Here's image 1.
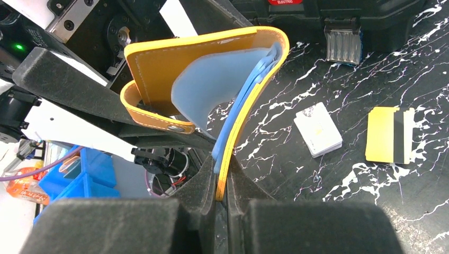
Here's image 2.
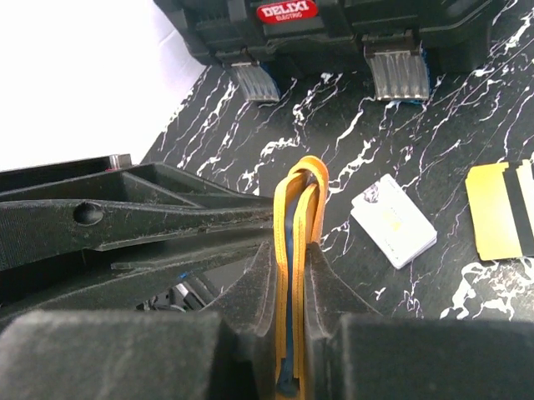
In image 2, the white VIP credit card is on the right.
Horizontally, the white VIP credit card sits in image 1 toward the right.
